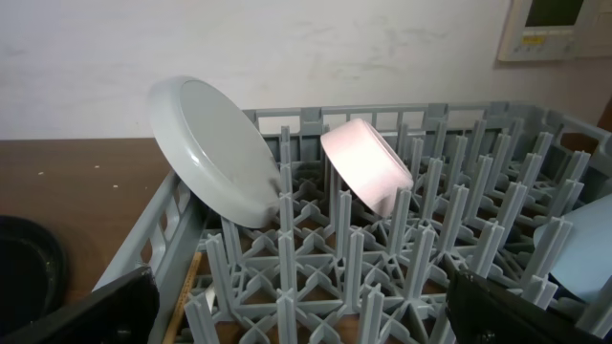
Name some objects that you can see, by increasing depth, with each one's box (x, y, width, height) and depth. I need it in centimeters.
- white plate: [148, 76, 132, 152], 27.6 cm
- pink bowl: [321, 118, 92, 99], 30.8 cm
- black plate: [0, 216, 68, 121], 31.9 cm
- gray dish rack: [96, 102, 516, 242], 42.8 cm
- white wall control panel: [498, 0, 114, 61], 53.5 cm

